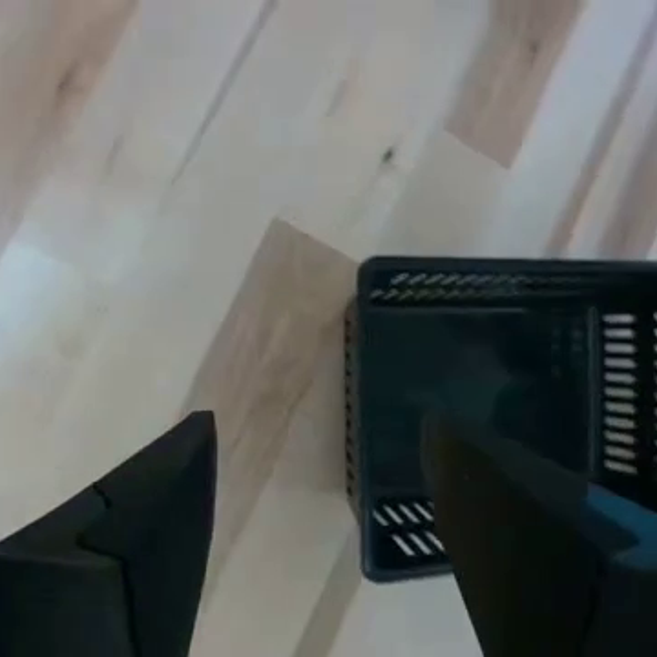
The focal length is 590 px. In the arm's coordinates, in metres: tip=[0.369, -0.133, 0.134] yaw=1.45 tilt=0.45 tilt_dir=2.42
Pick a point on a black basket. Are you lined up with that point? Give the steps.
Black basket: pixel (553, 349)
Spot straight below the gripper: (200, 387)
Error right in the picture ≈ 0.171 m
Error up in the picture ≈ 0.016 m
Picture right, in the arm's axes = (cos(yaw), sin(yaw)) = (cos(1.45), sin(1.45)) = (0.121, 0.993)
Picture up, in the arm's axes = (-sin(yaw), cos(yaw)) = (-0.993, 0.121)
Move = error right × picture right + error up × picture up = 0.171 × (0.121, 0.993) + 0.016 × (-0.993, 0.121) = (0.005, 0.172) m
Goal = tip + move = (0.369, -0.133) + (0.005, 0.172) = (0.374, 0.039) m
Length of the move = √(0.005² + 0.172²) = 0.172 m
Lined up (within 0.02 m)? 0.172 ≥ 0.02, so no
